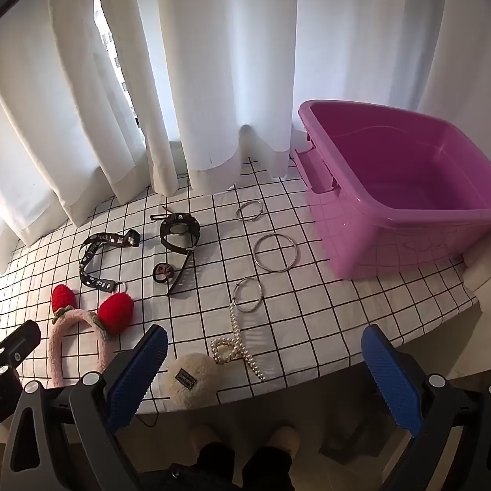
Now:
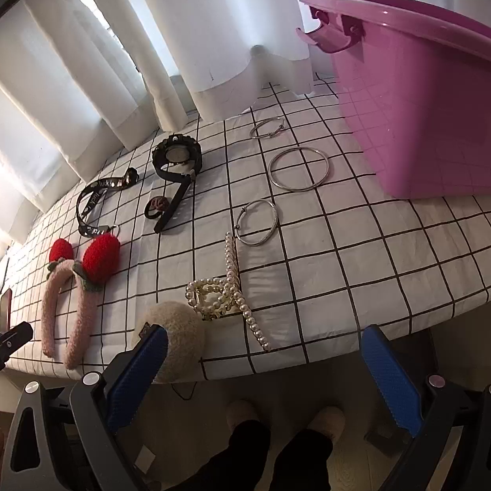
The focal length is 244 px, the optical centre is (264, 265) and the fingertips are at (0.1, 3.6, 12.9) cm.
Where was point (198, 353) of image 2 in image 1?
[217, 386]
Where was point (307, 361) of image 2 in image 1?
[286, 386]
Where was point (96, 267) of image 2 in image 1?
[116, 321]
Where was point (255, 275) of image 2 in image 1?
[249, 333]
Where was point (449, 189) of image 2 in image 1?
[381, 269]
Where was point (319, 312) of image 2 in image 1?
[292, 356]
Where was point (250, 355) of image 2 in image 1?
[251, 384]
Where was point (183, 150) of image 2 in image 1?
[184, 226]
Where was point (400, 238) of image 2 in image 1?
[343, 307]
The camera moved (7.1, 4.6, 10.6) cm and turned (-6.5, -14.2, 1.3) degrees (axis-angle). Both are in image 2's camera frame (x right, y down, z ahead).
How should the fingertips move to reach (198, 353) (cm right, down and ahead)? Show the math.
Match in image 1: (217, 386)
Lens distortion: noticeable, but triangulation still works here
With the camera's turn undone = (217, 386) rotated by (6.5, 14.2, -1.3) degrees = (281, 352)
Parallax in x = 281 - 198 = 83 px
Pixels from centre = 281 - 264 = 17 px
Depth = (focal length · move right - pixels from centre · move ahead) / parallax = (244 · 7.1 - 17 · 10.6) / 83 = (1732.4 - 180.2) / 83 = 1552.2 / 83 = 18.7 cm
Right of the camera ≈ -5.4 cm
Down from the camera ≈ 7.3 cm
From the fingertips = (right, down, depth) - fingertips = (-5.4, 7.3, 18.7) - (0.1, 3.6, 12.9) = (-5.5, 3.7, 5.8) cm
Between the fingers? no
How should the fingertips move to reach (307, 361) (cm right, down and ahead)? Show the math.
Match in image 1: (286, 386)
Lens distortion: noticeable, but triangulation still works here
With the camera's turn undone = (286, 386) rotated by (6.5, 14.2, -1.3) degrees = (350, 357)
Parallax in x = 350 - 307 = 43 px
Pixels from centre = 350 - 264 = 86 px
Depth = (focal length · move right - pixels from centre · move ahead) / parallax = (244 · 7.1 - 86 · 10.6) / 43 = (1732.4 - 911.6) / 43 = 820.8 / 43 = 19.1 cm
Right of the camera ≈ 3.6 cm
Down from the camera ≈ 8.0 cm
From the fingertips = (right, down, depth) - fingertips = (3.6, 8.0, 19.1) - (0.1, 3.6, 12.9) = (3.5, 4.4, 6.2) cm
Between the fingers? no
